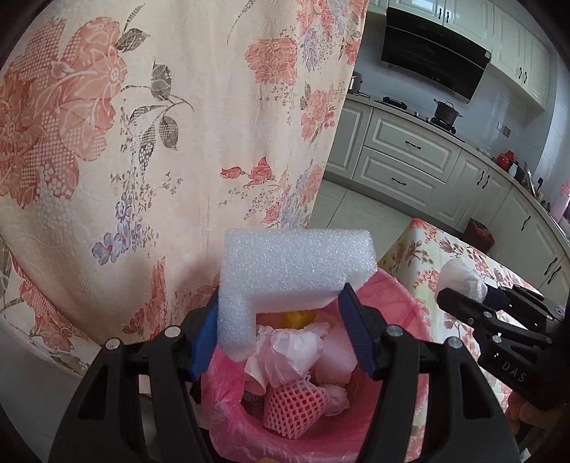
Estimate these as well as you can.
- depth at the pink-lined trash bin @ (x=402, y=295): 230 millimeters
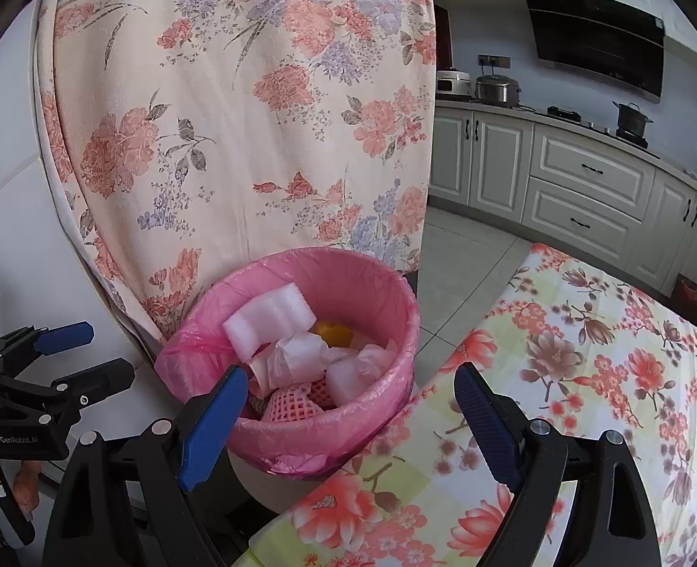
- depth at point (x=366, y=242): 575 millimeters
